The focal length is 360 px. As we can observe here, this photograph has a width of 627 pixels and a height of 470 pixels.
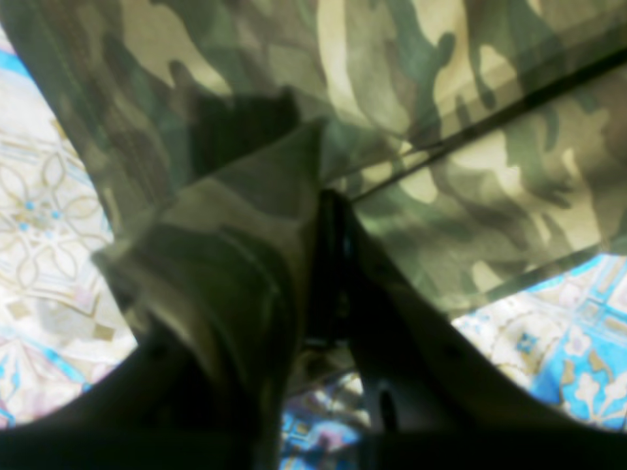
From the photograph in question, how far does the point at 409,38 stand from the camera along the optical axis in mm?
118

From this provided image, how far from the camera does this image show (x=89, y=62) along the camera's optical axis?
110mm

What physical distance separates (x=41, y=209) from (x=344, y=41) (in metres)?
0.119

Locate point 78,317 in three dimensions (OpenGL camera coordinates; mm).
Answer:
(-91, -32, -136)

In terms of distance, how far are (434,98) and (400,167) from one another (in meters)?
0.027

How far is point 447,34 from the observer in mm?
118

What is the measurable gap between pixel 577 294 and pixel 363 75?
5.03 inches

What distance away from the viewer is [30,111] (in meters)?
0.114

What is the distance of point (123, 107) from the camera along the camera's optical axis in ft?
0.380

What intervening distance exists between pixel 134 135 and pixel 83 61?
0.082 ft

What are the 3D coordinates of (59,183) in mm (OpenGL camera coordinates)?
(-87, 18, -122)

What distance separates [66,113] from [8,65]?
0.020 meters

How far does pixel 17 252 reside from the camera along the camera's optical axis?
127 millimetres

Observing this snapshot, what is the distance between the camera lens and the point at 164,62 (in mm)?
114

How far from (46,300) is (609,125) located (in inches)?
8.48

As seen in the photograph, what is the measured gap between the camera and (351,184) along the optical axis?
0.123m

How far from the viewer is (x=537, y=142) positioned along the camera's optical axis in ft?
0.417

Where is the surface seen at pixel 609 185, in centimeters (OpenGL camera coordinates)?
(10.5, 1.8, -12.5)
